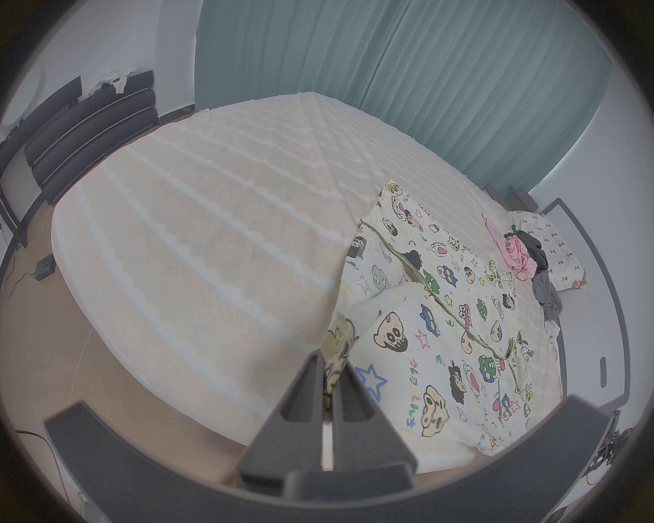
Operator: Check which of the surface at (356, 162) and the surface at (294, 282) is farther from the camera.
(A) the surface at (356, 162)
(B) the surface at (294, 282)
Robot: A
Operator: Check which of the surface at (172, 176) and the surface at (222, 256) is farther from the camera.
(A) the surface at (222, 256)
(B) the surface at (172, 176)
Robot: B
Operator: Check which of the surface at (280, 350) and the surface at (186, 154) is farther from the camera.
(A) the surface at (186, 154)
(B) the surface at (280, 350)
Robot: A
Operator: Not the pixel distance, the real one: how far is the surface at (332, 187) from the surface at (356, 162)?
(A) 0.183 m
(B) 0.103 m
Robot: A
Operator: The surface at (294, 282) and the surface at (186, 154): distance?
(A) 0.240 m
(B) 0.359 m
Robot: B
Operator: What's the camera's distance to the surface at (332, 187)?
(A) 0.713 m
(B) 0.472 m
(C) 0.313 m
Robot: C
